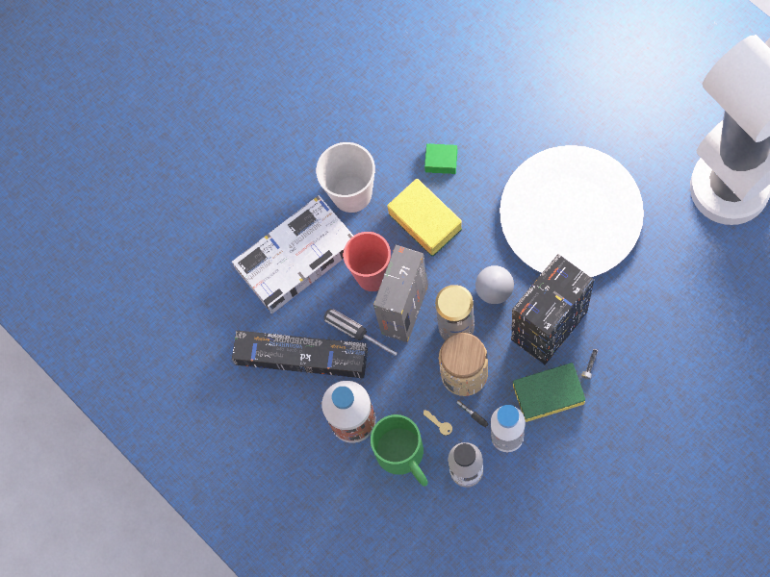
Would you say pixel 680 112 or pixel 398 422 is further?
pixel 680 112

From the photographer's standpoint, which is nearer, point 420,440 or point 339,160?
point 420,440

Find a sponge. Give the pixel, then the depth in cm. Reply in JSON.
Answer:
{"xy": [549, 391], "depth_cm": 211.3}

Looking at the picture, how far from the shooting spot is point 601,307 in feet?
7.127

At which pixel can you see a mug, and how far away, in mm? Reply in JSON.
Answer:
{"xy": [398, 446], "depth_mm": 2128}

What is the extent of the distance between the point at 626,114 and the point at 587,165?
0.356 feet

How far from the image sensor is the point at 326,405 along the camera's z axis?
2.037 m

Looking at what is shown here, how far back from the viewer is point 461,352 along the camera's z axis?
2.049m

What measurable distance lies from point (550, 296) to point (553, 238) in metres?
0.214

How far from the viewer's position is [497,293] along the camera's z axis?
2.140 metres

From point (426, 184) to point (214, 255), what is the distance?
344 mm

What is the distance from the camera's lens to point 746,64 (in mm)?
1783

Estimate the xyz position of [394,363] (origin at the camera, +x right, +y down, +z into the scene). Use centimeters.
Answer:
(1.4, 11.1, 217.0)

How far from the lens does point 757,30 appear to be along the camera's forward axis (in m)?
2.287

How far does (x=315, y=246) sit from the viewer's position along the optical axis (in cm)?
219.2

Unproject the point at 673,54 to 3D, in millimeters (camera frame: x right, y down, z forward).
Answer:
(450, -366, 2285)

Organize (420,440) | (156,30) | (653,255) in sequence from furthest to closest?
(156,30) → (653,255) → (420,440)

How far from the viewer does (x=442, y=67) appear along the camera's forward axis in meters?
2.307

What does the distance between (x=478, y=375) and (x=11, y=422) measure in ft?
3.797
